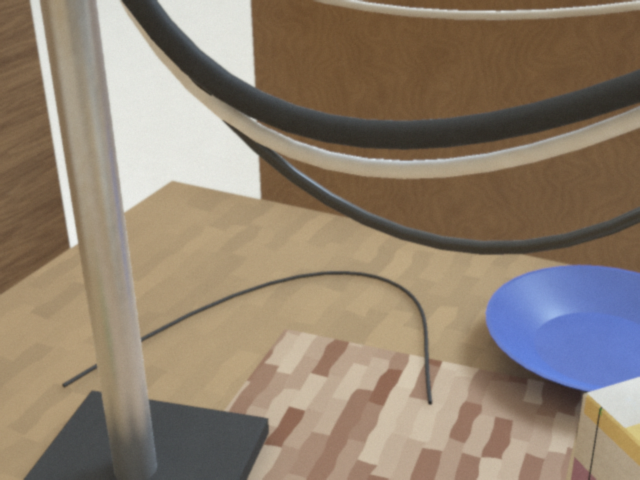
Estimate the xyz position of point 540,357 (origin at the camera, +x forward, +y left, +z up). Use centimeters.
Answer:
(62.8, -14.7, -7.9)

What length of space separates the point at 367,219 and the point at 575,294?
324 millimetres

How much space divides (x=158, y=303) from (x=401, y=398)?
0.689 feet

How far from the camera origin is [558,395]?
0.598 m

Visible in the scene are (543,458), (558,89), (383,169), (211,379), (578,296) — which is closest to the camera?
(383,169)

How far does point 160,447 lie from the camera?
1.767ft

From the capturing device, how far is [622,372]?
0.612m

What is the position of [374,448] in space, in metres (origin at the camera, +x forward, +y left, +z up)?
(0.557, -0.032, -0.124)

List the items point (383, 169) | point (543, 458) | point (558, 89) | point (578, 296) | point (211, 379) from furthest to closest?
point (558, 89)
point (578, 296)
point (211, 379)
point (543, 458)
point (383, 169)

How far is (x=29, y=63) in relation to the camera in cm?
91.3

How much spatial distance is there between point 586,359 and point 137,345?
309mm

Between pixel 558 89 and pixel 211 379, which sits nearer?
pixel 211 379

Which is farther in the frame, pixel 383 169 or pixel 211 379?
pixel 211 379

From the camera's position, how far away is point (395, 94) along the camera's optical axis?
3.132ft

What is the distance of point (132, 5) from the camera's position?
0.386 meters

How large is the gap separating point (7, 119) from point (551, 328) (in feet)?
1.810

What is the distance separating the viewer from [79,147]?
41.9 centimetres

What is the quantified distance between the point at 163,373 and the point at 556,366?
261 millimetres

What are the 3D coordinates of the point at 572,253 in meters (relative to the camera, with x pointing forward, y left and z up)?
(0.942, -0.253, -0.014)

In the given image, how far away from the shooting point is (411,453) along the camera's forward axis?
1.813 feet

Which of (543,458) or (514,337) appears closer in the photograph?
(543,458)

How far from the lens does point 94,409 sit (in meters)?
0.570

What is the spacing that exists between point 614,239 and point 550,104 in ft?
1.929
